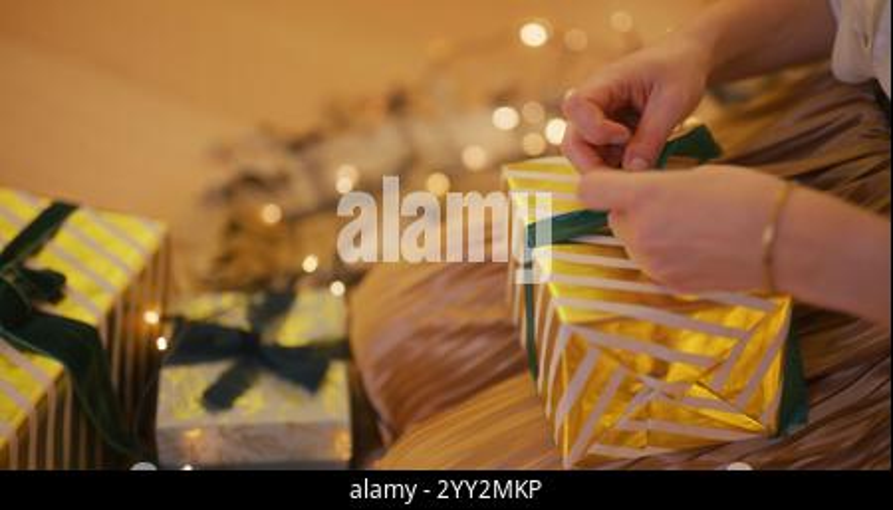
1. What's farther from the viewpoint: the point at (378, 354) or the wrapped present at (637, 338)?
point at (378, 354)
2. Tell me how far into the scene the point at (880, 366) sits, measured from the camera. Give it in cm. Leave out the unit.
88.6
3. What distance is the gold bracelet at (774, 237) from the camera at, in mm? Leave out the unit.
782
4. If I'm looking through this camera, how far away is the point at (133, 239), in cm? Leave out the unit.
110.1
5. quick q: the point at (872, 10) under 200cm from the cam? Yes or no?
Yes
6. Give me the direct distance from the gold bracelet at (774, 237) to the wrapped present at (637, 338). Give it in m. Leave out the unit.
0.109
